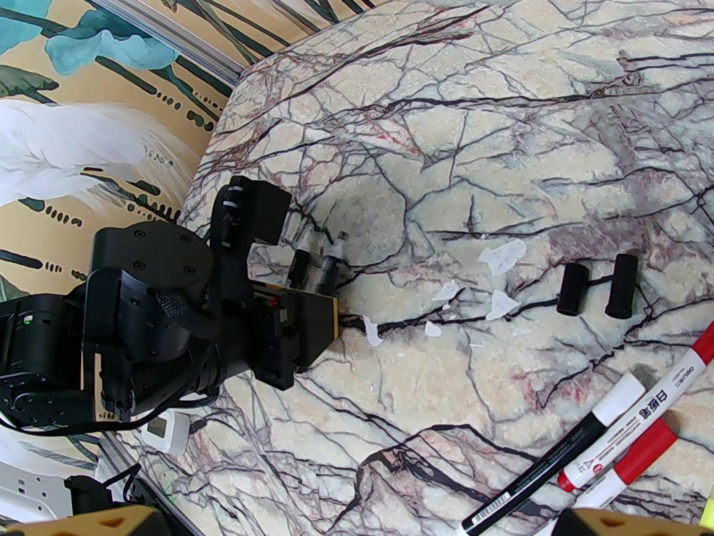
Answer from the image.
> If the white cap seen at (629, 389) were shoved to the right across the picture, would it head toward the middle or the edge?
the edge
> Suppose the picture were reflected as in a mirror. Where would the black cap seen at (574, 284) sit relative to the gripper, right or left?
left
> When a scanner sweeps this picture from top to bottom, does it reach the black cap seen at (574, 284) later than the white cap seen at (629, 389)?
no
